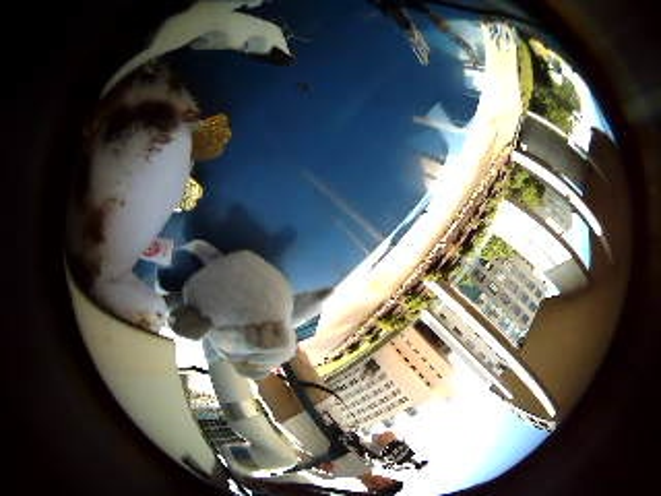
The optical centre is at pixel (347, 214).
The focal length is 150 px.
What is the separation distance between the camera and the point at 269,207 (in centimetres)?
10.5

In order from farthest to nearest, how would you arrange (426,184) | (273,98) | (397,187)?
(426,184), (397,187), (273,98)

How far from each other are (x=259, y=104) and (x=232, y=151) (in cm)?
3.1

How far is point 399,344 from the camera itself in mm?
5900

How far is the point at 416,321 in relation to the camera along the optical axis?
5879mm

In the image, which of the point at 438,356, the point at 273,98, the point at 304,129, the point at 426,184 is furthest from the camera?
the point at 438,356

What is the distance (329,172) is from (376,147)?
5.0 centimetres

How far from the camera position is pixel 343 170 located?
0.402 feet

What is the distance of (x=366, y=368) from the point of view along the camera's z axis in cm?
556.0

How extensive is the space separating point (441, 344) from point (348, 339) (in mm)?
4037

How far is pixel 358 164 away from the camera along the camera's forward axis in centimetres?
12.7

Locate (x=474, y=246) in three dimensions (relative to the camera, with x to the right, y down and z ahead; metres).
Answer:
(4.724, 0.615, 4.670)

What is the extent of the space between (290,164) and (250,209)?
1.61 inches

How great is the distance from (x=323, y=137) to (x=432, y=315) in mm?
7398

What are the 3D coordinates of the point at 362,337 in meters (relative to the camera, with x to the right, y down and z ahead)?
(0.609, 3.694, 4.714)

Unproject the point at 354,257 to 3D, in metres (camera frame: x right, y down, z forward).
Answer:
(0.013, 0.037, 0.211)

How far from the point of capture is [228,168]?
74 mm

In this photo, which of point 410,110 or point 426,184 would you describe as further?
point 426,184

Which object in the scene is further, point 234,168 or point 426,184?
point 426,184

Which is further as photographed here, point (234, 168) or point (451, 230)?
point (451, 230)

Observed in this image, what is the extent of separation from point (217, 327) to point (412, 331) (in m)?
7.916

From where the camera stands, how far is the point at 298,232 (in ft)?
0.435

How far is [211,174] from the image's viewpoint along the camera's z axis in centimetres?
6.9
